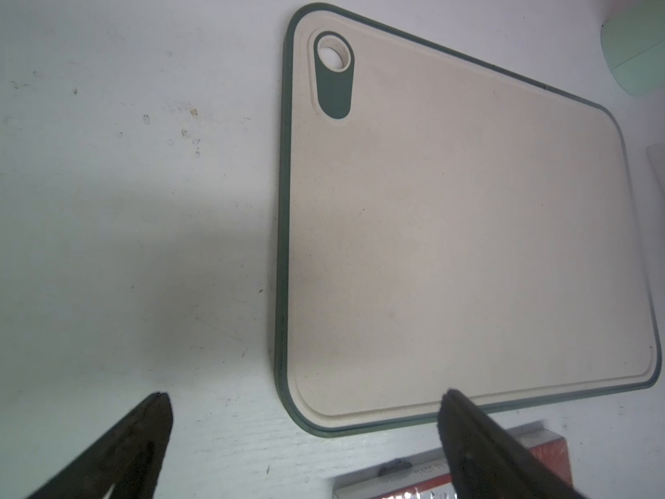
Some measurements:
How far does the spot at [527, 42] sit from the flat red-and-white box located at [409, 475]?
40.2 cm.
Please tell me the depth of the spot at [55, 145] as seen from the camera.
13.5 cm.
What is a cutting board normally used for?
Chopping and slicing food
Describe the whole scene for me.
A beige board with a dark green rim and a hole in one corner lies on a pale, slightly marked surface. Part of a red-and-white item shows at the bottom, and a pale green object is cut off at the top right. Two dark gripper fingers reach in from the bottom edge.
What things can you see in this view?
I can see a beige cutting board with a green edge, part of a red-and-white box, part of a pale green object and the two dark gripper fingers.
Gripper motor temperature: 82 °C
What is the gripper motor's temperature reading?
82 °C
